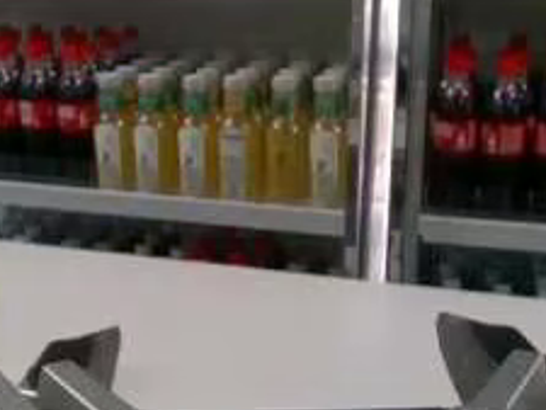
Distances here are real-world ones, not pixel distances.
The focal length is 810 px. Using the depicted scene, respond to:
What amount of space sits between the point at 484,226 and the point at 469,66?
22.7cm

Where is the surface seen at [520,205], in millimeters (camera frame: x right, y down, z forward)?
(355, -1, 1162)

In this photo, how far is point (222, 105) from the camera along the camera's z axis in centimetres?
129.5

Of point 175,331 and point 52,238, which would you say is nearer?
point 175,331

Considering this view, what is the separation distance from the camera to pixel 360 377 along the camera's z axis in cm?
56.3

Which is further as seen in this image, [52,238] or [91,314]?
[52,238]

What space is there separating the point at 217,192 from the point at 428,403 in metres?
0.79

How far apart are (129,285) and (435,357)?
0.28 m

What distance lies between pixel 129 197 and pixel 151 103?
0.507 feet

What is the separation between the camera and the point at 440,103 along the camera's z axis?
1138 mm

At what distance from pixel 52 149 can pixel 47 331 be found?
0.77m

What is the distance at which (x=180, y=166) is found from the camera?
1.28 metres

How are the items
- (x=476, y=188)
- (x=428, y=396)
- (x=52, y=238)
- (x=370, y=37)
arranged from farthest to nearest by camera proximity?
(x=52, y=238) → (x=476, y=188) → (x=370, y=37) → (x=428, y=396)

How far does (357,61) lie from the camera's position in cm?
105.1

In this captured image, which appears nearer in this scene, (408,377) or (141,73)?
(408,377)

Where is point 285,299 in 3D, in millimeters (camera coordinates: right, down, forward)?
(10, 80, 694)

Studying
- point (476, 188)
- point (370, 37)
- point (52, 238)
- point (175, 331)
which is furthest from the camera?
point (52, 238)

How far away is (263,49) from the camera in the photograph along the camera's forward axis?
1.51 meters

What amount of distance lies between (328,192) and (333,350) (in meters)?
0.62

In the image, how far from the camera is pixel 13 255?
792mm

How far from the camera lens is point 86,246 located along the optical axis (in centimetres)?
151.4

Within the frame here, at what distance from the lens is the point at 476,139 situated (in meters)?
1.15

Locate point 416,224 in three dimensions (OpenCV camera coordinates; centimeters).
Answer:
(20.5, 2.7, 116.4)
